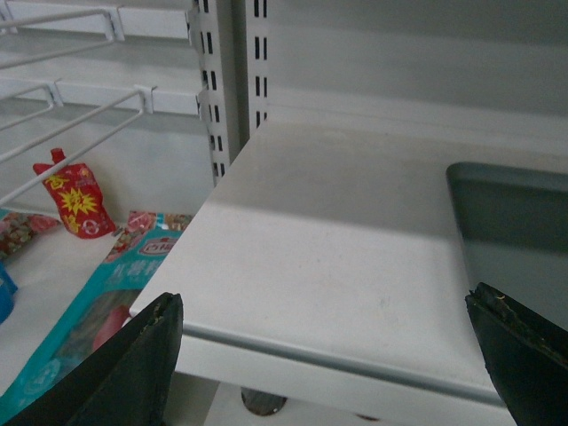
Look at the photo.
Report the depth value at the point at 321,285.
approx. 27.3 centimetres
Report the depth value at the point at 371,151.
approx. 44.9 centimetres
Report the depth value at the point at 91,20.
approx. 44.5 centimetres
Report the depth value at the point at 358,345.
approx. 23.3 centimetres
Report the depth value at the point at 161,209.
approx. 65.3 centimetres
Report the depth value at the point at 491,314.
approx. 8.9 centimetres
